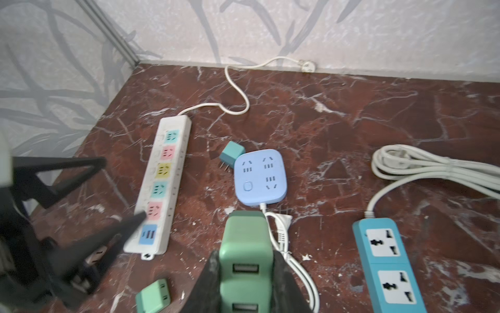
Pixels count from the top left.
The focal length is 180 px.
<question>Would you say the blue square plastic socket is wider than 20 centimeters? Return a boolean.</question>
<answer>False</answer>
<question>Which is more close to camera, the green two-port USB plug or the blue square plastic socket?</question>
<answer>green two-port USB plug</answer>
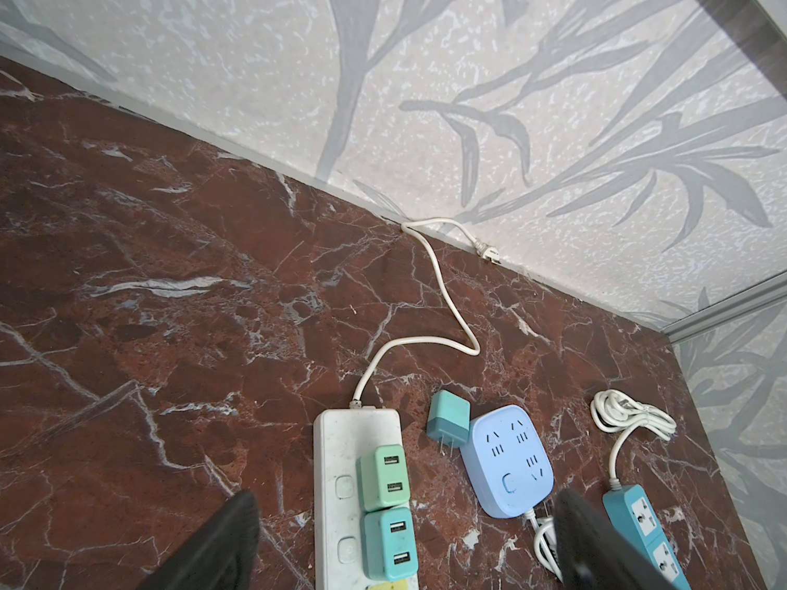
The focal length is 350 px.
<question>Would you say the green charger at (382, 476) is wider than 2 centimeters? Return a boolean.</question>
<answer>True</answer>
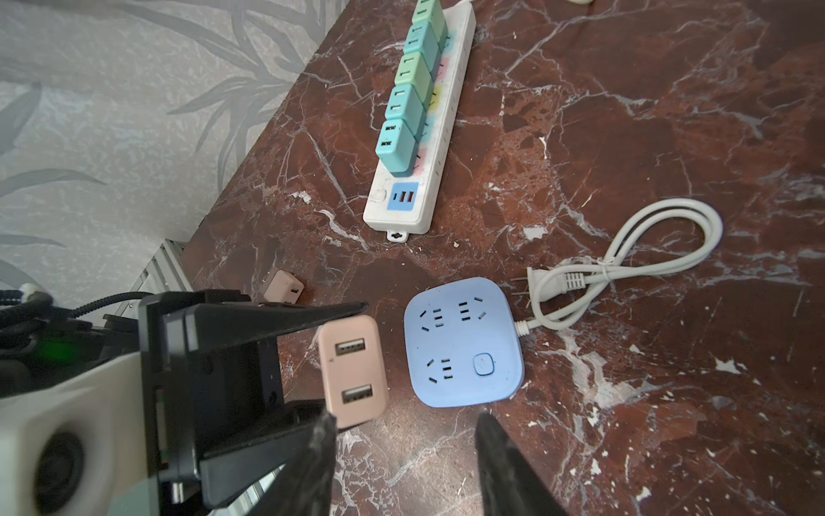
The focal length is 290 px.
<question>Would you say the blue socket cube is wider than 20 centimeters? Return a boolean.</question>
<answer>False</answer>
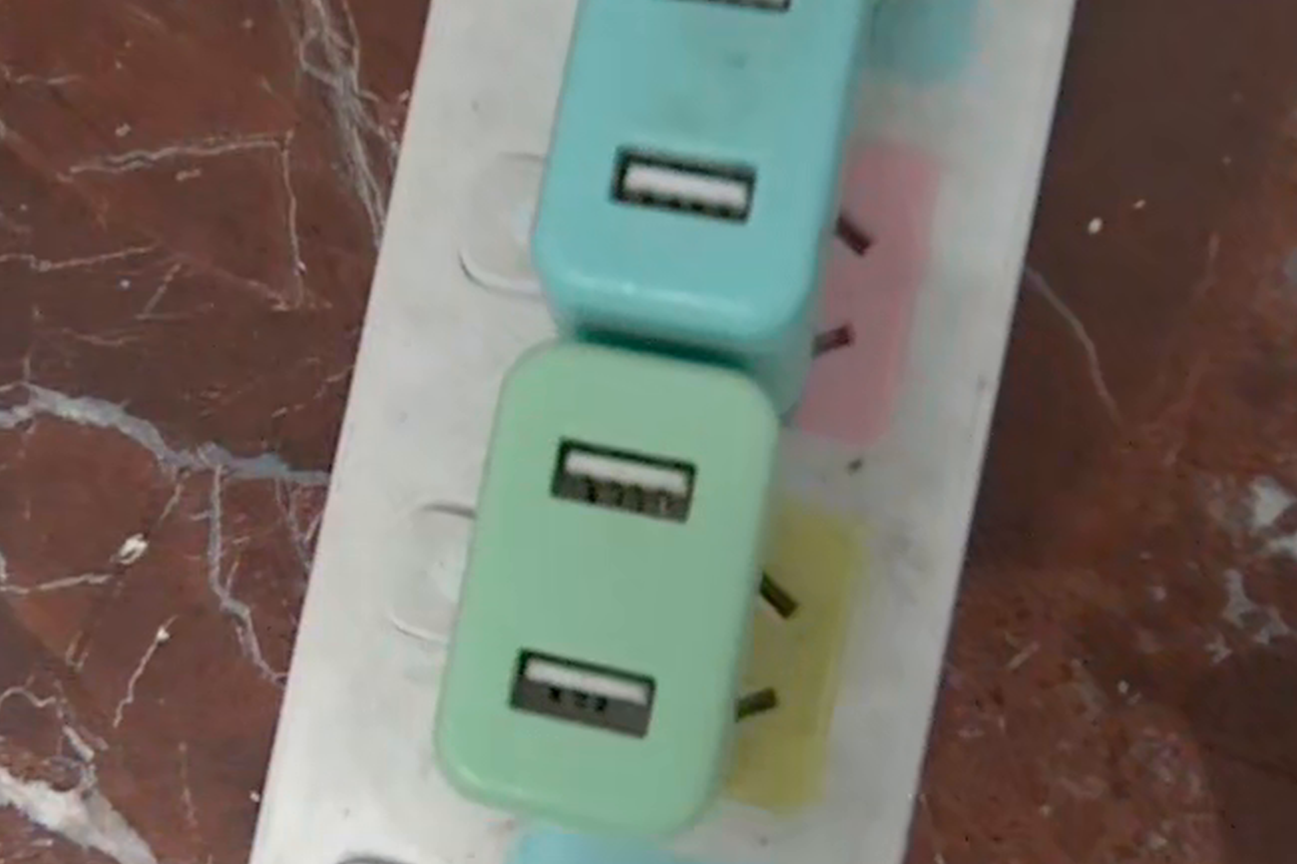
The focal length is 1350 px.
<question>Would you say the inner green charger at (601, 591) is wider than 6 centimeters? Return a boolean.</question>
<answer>False</answer>
